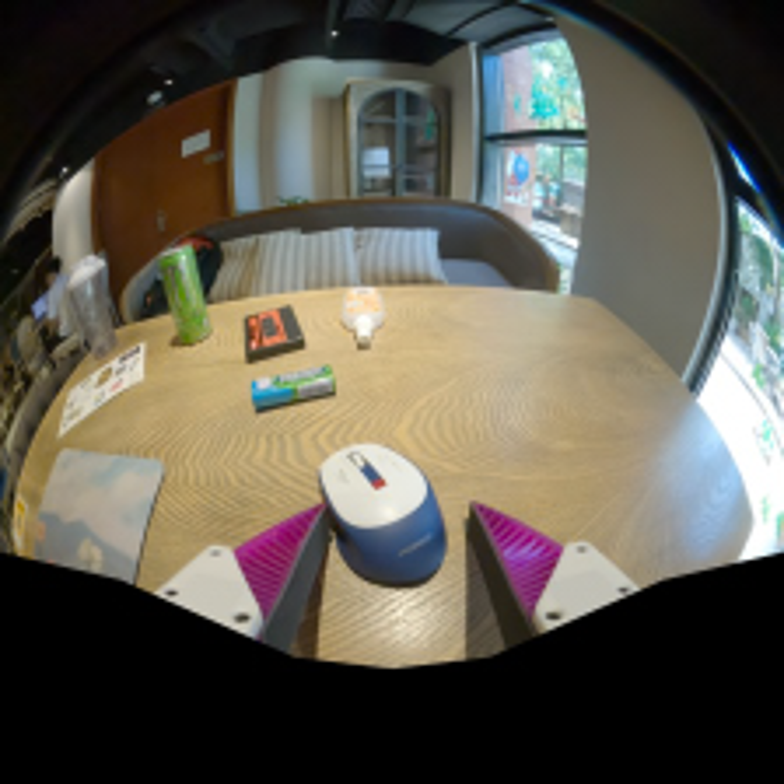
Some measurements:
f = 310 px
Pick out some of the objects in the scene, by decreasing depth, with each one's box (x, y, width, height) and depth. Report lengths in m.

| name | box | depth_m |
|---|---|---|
| gray sofa | [119, 200, 441, 122] | 1.267 |
| striped pillow | [206, 228, 92, 76] | 1.107 |
| striped pillow | [357, 228, 91, 59] | 1.083 |
| striped pillow | [259, 228, 101, 66] | 1.079 |
| small white bottle | [343, 287, 42, 59] | 0.407 |
| black and red cassette | [245, 304, 59, 60] | 0.376 |
| green can | [158, 245, 52, 101] | 0.320 |
| blue green tube package | [252, 364, 84, 46] | 0.275 |

